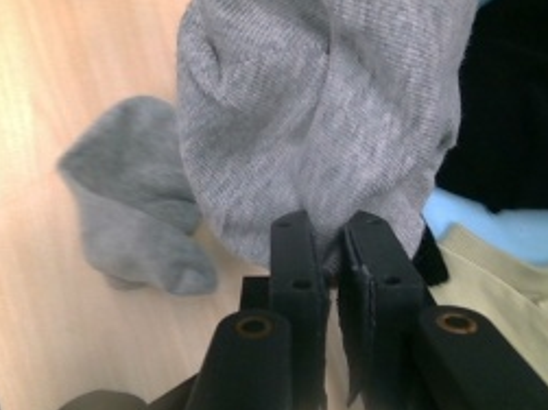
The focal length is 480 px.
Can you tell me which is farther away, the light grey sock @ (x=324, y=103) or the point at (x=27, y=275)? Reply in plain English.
Of the light grey sock @ (x=324, y=103) and the point at (x=27, y=275), the more distant from the viewpoint is the point at (x=27, y=275).
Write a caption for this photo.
A black gripper reaches toward soft clothing items on a light wood surface.
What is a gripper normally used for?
It is used to grasp, hold and move objects.
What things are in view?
A black gripper, a ribbed grey cloth item, a smaller grey item like a sock, and black, light blue and pale yellow fabrics on a pale wooden surface.
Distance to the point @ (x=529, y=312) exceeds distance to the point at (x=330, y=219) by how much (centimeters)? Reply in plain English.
Behind the point at (x=330, y=219), at a greater camera distance, sits the point @ (x=529, y=312), by 13.2 cm.
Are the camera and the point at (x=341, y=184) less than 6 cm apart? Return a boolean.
False
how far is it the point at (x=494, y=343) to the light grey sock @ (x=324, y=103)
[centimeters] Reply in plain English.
Measured point to point, the point at (x=494, y=343) and the light grey sock @ (x=324, y=103) are 6.5 cm apart.
